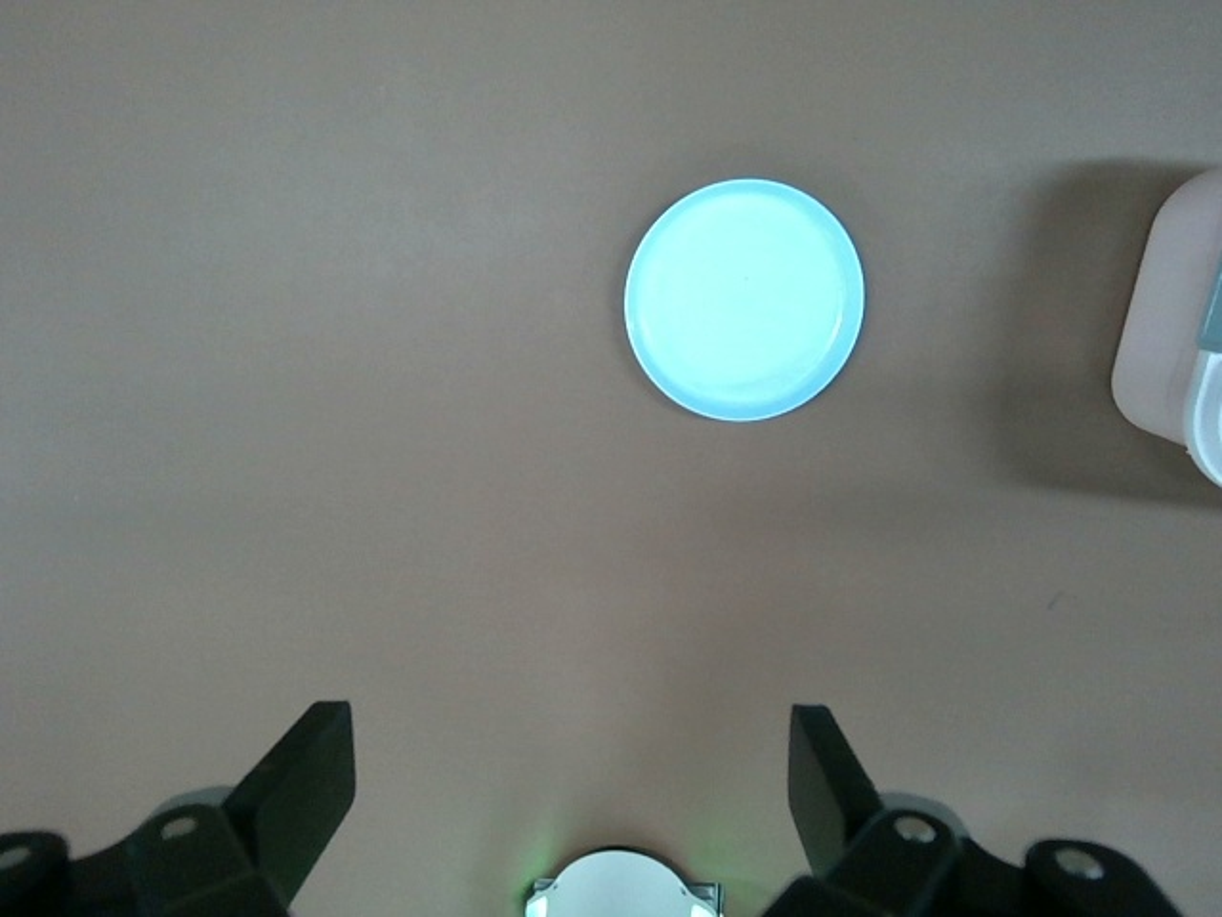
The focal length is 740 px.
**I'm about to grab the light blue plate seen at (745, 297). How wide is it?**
It measures about 18.3 centimetres.

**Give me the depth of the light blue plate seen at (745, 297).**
58.5 centimetres, roughly.

